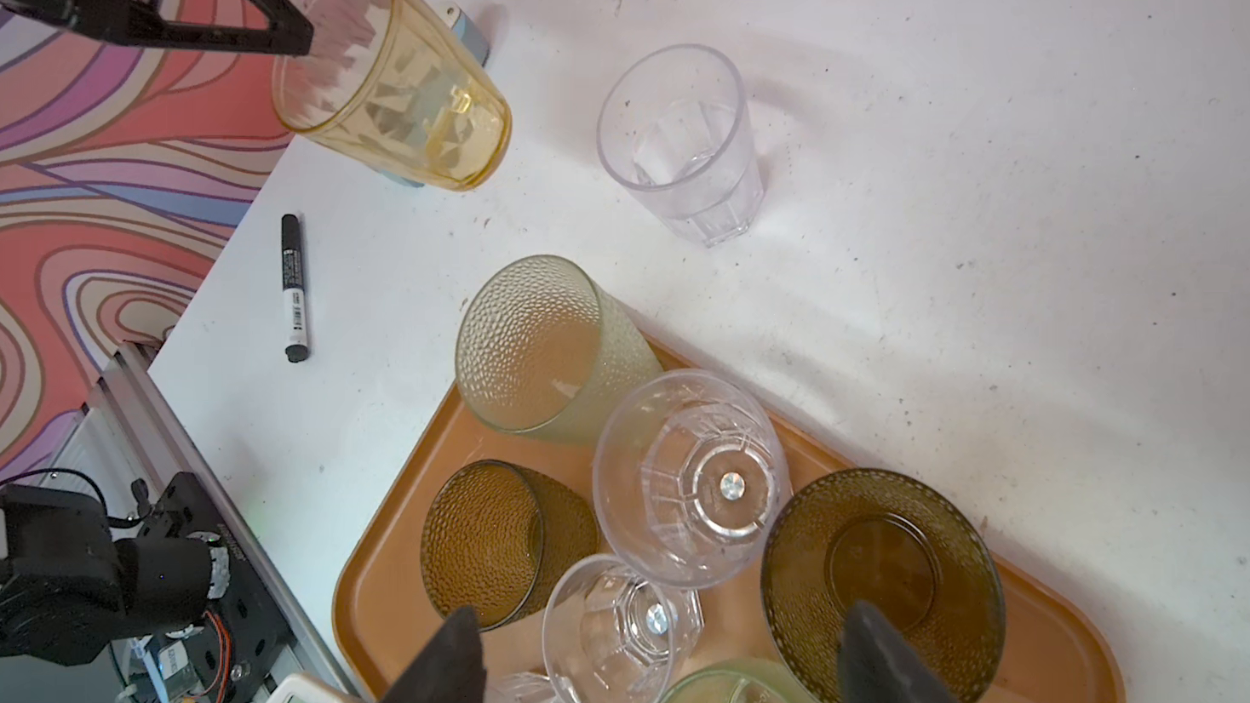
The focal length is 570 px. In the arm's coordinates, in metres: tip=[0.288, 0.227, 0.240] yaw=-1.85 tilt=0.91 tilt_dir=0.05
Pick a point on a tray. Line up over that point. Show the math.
Tray: at (1062, 671)
Where the gripper would land: (780, 592)
Gap right in the picture ≈ 0.100 m
Gap up in the picture ≈ -0.032 m
Picture right, in the arm's axes = (cos(yaw), sin(yaw)) = (cos(-1.85), sin(-1.85)) = (-0.276, -0.961)
Picture up, in the arm's axes = (-sin(yaw), cos(yaw)) = (0.961, -0.276)
Move = gap right × picture right + gap up × picture up = 0.100 × (-0.276, -0.961) + (-0.032) × (0.961, -0.276) = (-0.058, -0.087) m
New position = tip + move = (0.288, 0.227) + (-0.058, -0.087) = (0.230, 0.140) m
Distance to move = √((-0.058)² + (-0.087)²) = 0.105 m
Lined up to begin with (within 0.02 m)? 0.105 ≥ 0.02, so no
